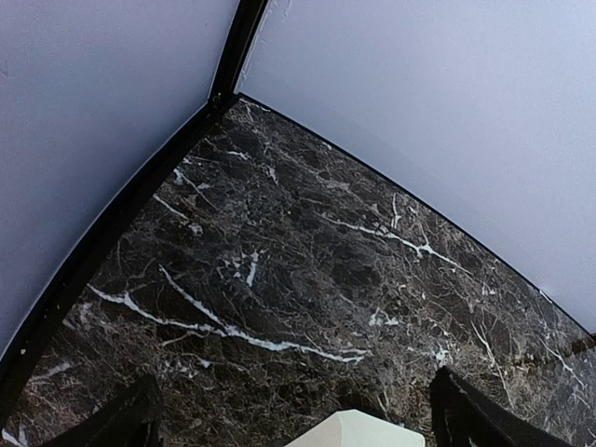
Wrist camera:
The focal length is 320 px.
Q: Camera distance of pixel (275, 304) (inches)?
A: I'd say 12.2 inches.
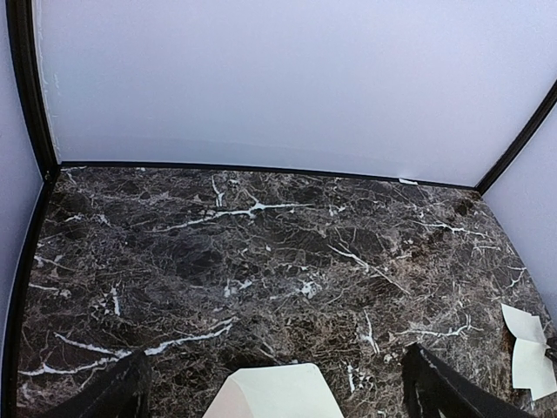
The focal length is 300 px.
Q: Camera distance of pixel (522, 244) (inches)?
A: I'd say 27.4 inches.
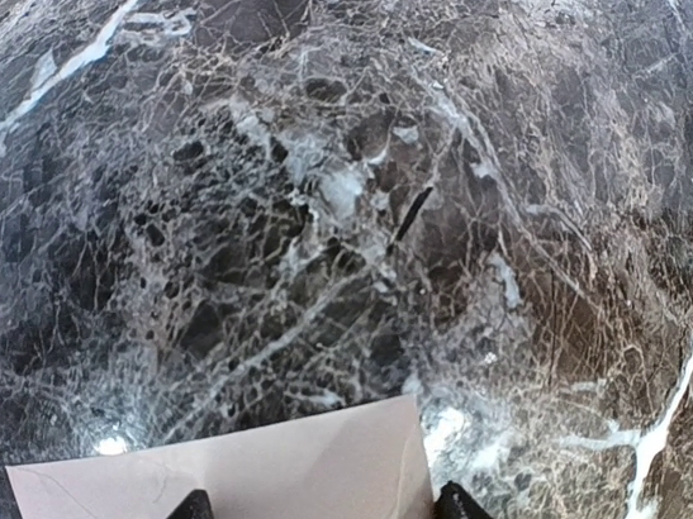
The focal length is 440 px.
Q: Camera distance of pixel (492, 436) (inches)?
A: I'd say 4.1 inches.
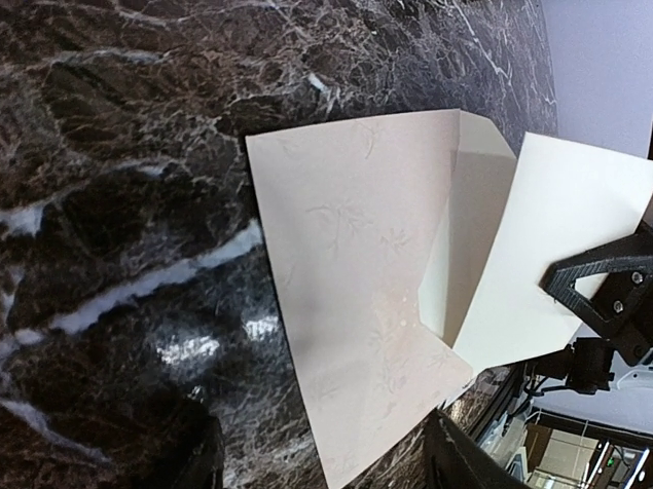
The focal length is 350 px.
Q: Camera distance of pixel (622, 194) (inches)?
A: I'd say 5.0 inches.
